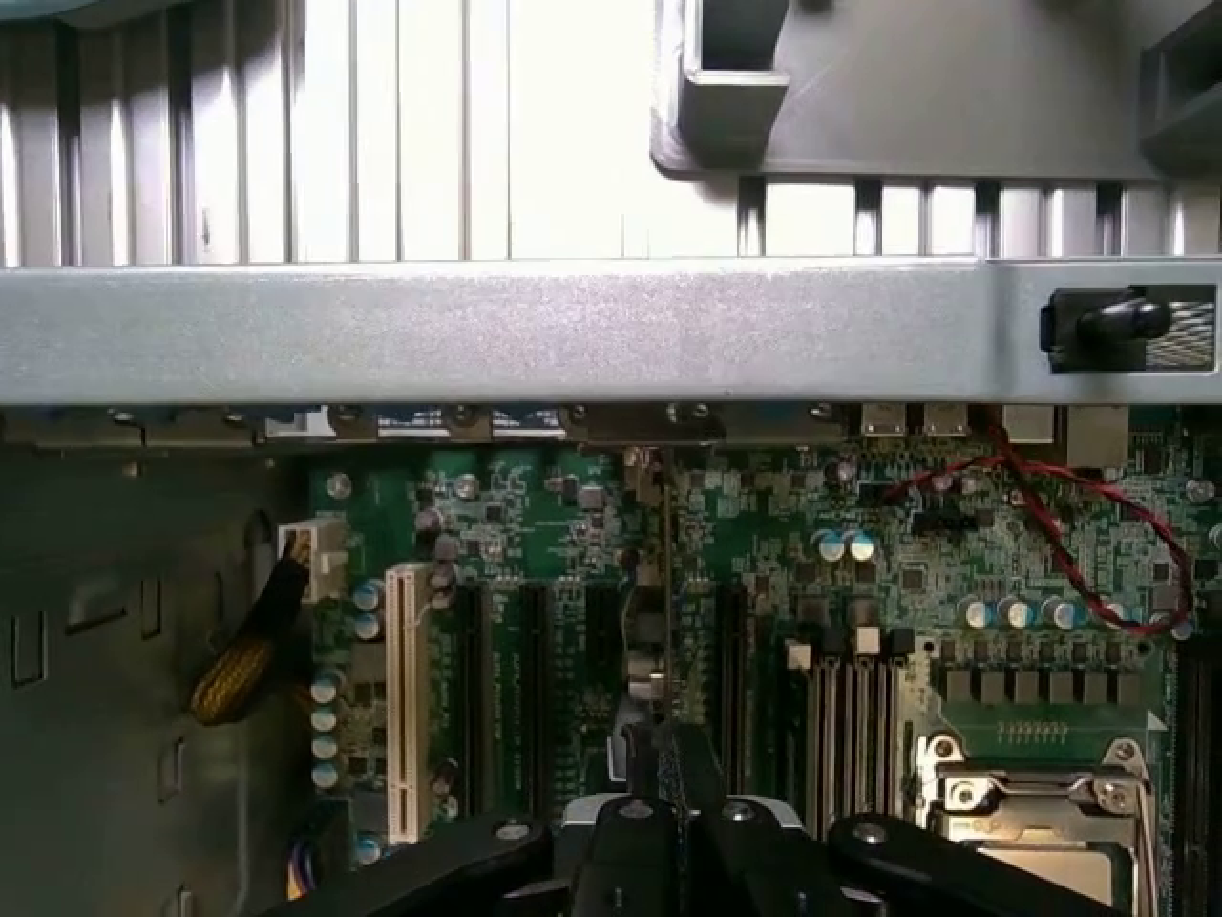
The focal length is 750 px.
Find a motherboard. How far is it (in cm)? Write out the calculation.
Pixel: (854, 606)
Endpoints: (314, 662), (1177, 662)
Size in the image = 1177 - 314 = 863 px
True size ≈ 27.6 cm
Distance = focal length * true size / size in the image = 750 * 27.6 / 863 = 24.0 cm
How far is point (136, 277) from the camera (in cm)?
8.9
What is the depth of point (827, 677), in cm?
23.2
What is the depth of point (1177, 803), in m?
0.234
